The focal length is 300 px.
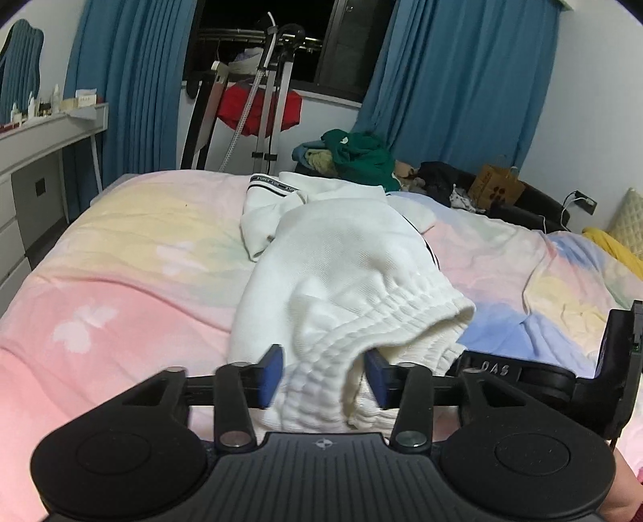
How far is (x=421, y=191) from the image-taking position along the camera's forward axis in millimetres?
1562

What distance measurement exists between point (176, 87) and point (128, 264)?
65.92 inches

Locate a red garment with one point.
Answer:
(256, 109)

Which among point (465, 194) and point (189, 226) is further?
point (465, 194)

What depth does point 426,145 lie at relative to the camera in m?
1.839

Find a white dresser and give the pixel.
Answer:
[41, 138]

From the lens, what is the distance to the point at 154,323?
281mm

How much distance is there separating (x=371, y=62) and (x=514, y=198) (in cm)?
139.1

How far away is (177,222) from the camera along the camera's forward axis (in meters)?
0.468

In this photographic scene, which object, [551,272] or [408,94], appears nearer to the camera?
[551,272]

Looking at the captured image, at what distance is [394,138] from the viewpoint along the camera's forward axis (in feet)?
5.833

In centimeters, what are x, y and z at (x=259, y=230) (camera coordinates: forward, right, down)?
(44.6, -10.1, -7.6)

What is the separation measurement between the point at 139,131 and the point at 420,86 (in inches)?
71.26

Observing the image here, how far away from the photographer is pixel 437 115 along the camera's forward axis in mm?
1710

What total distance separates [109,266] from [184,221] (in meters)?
0.174

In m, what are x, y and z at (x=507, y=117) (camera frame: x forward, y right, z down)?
(1.751, 1.393, -1.254)

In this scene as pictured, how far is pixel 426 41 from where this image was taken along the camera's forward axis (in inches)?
54.64

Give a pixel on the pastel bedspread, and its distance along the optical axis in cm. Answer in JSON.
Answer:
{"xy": [121, 281], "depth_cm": 31.4}

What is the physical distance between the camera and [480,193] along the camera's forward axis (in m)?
1.838

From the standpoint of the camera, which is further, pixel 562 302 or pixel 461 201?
pixel 461 201
